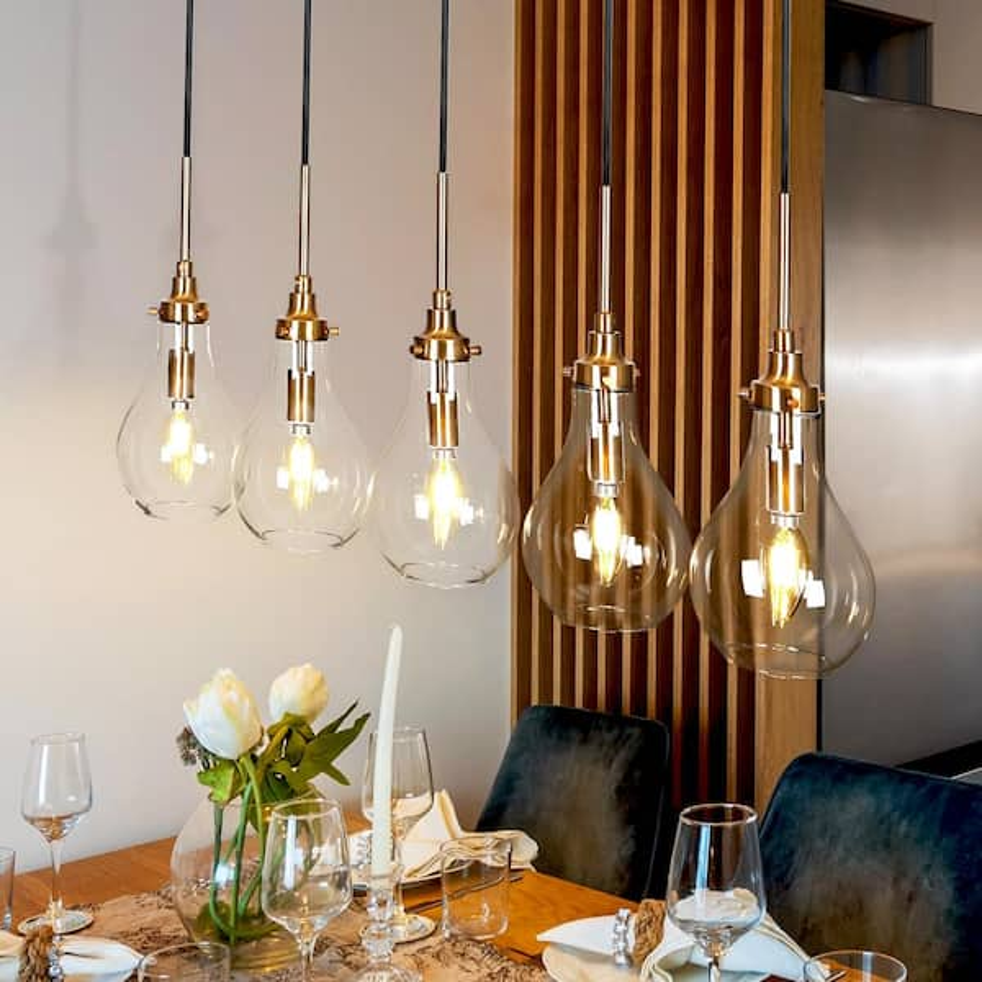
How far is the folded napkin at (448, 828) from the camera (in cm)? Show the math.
Endpoints: (400, 855), (535, 841)
True span ≈ 21.3 cm
Apparent span = sqrt((535 - 400)^2 + (855 - 841)^2) = 136 px
Focal length ≈ 1380 px
Distance = focal length * true span / apparent span = 1380 * 21.3 / 136 = 216.1 cm
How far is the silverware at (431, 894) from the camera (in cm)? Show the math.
Endpoints: (401, 888), (531, 872)
True span ≈ 18.6 cm
Apparent span = sqrt((531 - 401)^2 + (888 - 872)^2) = 131 px
Distance = focal length * true span / apparent span = 1380 * 18.6 / 131 = 195.9 cm
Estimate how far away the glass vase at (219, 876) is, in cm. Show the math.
Endpoints: (202, 800), (258, 974)
True span ≈ 22.1 cm
Apparent span = sqrt((258 - 202)^2 + (974 - 800)^2) = 183 px
Distance = focal length * true span / apparent span = 1380 * 22.1 / 183 = 166.7 cm
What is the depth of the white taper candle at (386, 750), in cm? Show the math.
Endpoints: (392, 627), (381, 875)
True span ≈ 30.7 cm
Apparent span = sqrt((392 - 381)^2 + (875 - 627)^2) = 248 px
Distance = focal length * true span / apparent span = 1380 * 30.7 / 248 = 170.8 cm
